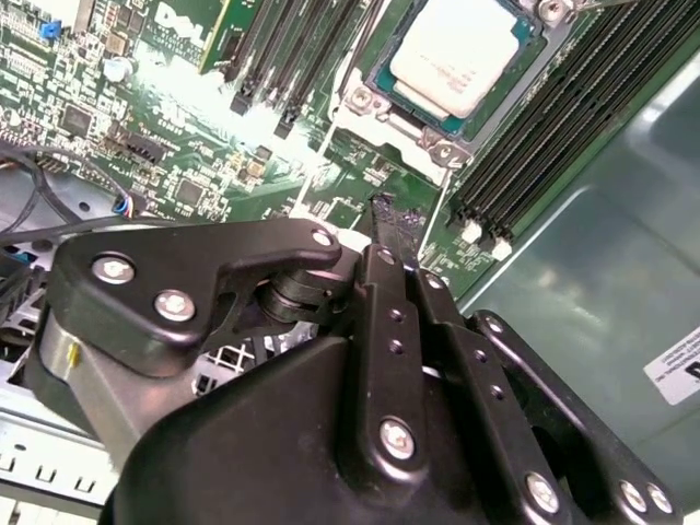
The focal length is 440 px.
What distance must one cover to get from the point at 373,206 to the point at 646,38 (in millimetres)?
140

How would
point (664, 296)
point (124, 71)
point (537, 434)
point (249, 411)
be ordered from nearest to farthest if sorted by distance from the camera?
point (249, 411)
point (537, 434)
point (664, 296)
point (124, 71)

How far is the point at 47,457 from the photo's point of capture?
20.8 cm

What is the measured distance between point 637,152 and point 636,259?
5.6 centimetres

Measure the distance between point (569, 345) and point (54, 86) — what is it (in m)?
0.25

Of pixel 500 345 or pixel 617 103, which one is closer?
pixel 500 345

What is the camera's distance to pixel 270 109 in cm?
18.4

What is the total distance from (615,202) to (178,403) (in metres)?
0.20

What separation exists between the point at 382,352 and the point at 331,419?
0.02m

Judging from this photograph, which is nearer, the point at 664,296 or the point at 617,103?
the point at 664,296

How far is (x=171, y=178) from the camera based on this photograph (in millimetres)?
217

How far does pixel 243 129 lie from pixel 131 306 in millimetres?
154

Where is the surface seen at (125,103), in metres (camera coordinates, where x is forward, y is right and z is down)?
(0.196, -0.102, -0.072)

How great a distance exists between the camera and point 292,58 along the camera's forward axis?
18.4 centimetres

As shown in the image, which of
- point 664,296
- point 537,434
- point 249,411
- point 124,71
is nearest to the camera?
point 249,411

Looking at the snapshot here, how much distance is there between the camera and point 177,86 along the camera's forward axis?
192mm

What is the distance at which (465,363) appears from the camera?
90mm

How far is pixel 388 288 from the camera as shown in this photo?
4.23 inches

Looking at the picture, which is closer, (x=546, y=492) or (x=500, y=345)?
(x=546, y=492)

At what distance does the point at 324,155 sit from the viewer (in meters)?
0.21

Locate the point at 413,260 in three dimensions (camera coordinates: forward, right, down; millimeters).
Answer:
(136, 21, 0)

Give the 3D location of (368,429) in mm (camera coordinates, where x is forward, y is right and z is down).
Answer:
(62, 3, 24)

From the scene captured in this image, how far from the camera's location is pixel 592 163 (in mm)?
212
